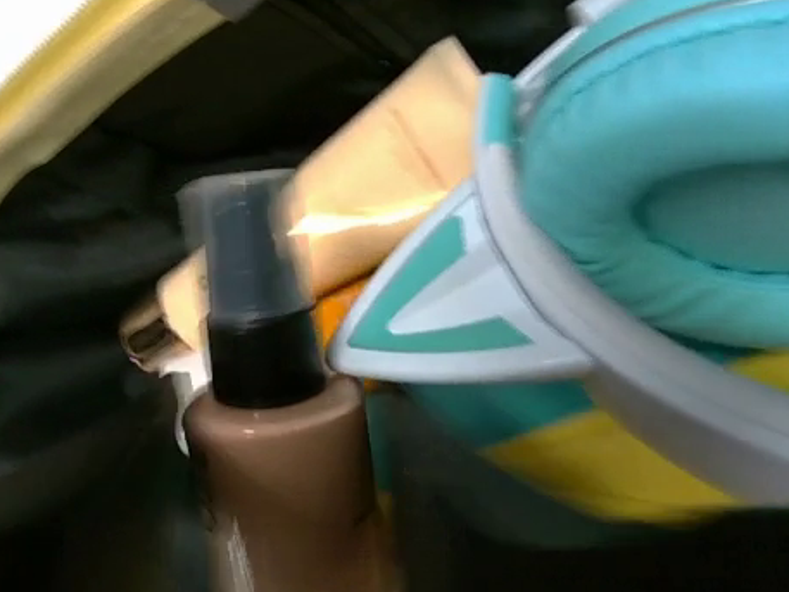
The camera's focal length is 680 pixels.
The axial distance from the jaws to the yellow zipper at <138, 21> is 76 mm.
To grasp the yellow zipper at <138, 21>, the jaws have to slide left.
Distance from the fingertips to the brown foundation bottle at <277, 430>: 33 mm.
